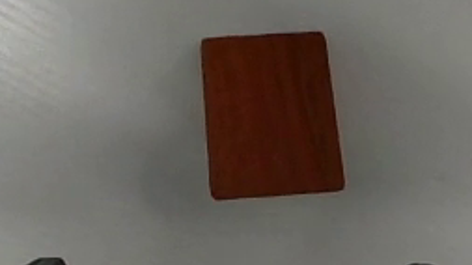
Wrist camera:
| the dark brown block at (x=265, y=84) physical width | 29 millimeters |
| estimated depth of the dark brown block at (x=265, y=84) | 165 millimeters |
